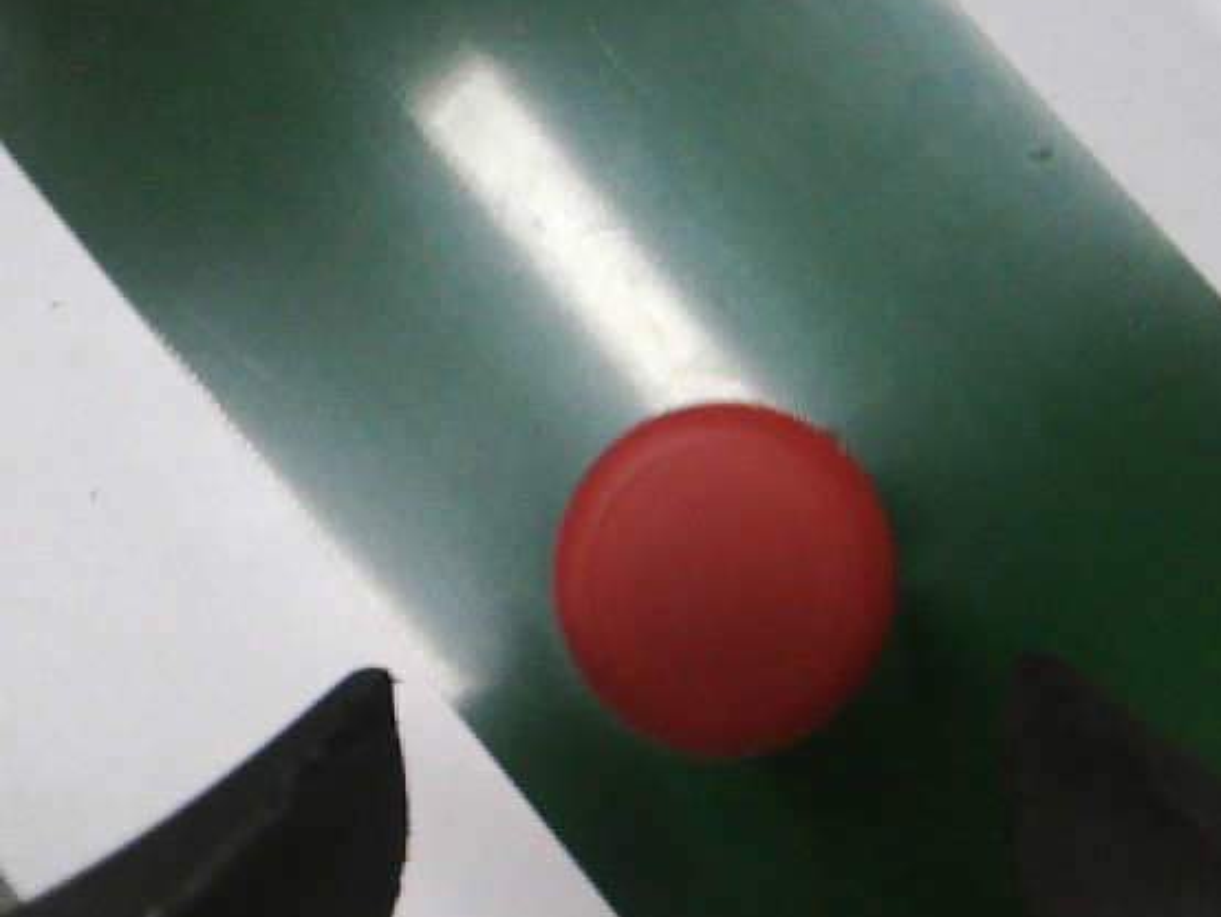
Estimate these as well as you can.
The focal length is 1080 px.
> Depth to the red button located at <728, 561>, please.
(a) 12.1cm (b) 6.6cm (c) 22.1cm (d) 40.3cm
(a)
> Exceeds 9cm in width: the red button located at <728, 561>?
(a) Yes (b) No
(b)
